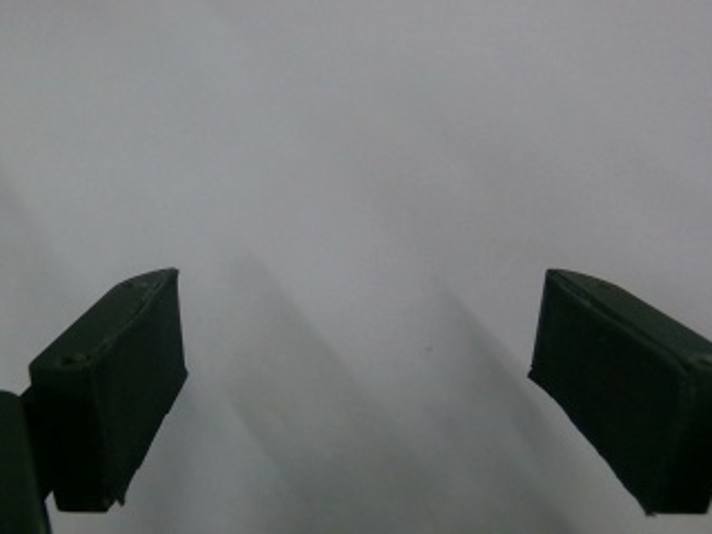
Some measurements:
Taking the spot at <414, 196> as the closer one, how much farther is the spot at <432, 30> (inches)? Tell me briefly.
=> 1.1 in, approximately.
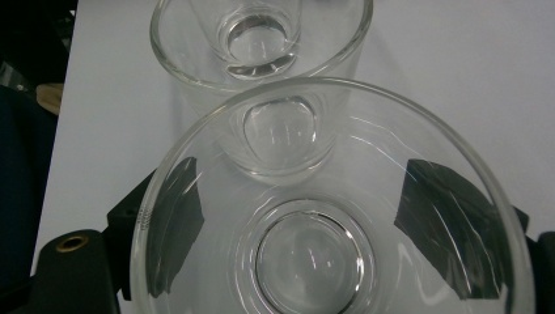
Taking the spot at <554, 124> as the closer one, how much farther is the spot at <271, 16> (inches)? Tell me briefly.
=> 1.9 in, approximately.
